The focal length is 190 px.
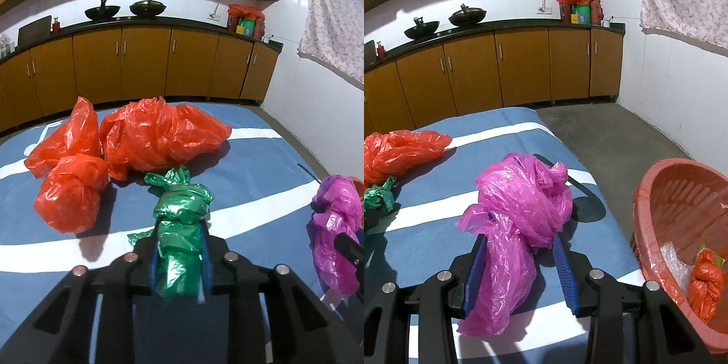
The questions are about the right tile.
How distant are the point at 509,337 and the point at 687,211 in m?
0.345

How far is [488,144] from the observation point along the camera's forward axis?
0.847ft

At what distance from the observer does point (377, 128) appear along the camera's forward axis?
108.0cm

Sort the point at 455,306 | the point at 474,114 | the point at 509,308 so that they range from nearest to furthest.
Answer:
1. the point at 455,306
2. the point at 509,308
3. the point at 474,114

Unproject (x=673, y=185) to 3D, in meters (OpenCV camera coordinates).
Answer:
(0.206, 0.004, 0.261)

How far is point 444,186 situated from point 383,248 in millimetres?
100

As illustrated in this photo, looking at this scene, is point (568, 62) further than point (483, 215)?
Yes

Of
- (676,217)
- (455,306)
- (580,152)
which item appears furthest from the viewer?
(580,152)

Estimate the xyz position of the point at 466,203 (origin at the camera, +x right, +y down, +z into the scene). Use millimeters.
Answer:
(-78, 21, 180)

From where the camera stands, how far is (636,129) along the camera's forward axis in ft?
4.499

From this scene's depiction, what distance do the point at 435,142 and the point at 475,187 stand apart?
0.298ft

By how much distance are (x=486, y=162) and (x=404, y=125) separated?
1.483 metres

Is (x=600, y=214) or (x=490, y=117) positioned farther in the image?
(x=490, y=117)

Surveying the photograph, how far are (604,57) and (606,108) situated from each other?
1.601ft

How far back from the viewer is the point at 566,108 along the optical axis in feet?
5.194

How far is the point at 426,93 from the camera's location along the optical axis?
112.7 centimetres

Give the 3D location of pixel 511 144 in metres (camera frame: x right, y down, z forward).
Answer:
(-0.046, -0.051, 0.255)

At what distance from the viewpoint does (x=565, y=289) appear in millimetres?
82

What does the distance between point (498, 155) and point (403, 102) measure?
4.678 ft

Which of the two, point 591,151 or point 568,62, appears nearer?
point 591,151

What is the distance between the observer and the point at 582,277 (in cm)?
7.7

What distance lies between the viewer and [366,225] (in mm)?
117

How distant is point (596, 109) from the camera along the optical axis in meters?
1.610
